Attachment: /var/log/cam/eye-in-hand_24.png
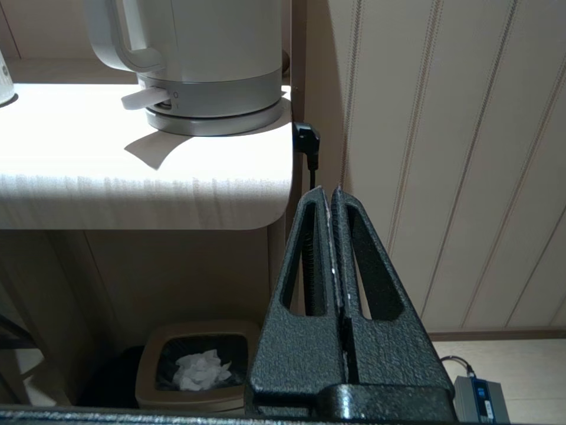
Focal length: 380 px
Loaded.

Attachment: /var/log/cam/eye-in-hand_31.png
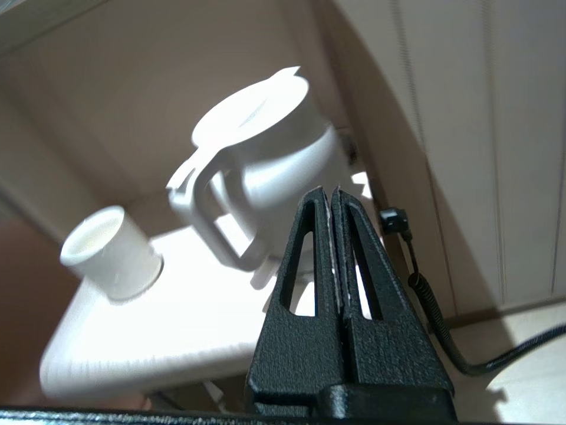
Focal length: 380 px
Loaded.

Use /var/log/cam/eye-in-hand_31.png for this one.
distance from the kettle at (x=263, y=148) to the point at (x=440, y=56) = 40.5 cm
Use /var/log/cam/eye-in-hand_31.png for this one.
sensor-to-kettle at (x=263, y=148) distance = 34.6 cm
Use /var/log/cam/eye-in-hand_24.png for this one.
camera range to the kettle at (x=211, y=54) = 33.1 cm
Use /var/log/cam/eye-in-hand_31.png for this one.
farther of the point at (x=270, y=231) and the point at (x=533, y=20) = the point at (x=533, y=20)
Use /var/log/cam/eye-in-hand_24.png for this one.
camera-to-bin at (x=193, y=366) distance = 81.9 cm
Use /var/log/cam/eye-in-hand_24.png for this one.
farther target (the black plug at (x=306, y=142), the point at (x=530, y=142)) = the point at (x=530, y=142)
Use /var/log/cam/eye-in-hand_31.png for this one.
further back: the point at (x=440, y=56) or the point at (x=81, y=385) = the point at (x=440, y=56)
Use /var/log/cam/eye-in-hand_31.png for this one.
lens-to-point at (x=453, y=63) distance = 59.5 cm
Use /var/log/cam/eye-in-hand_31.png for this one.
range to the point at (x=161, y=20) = 53.4 cm
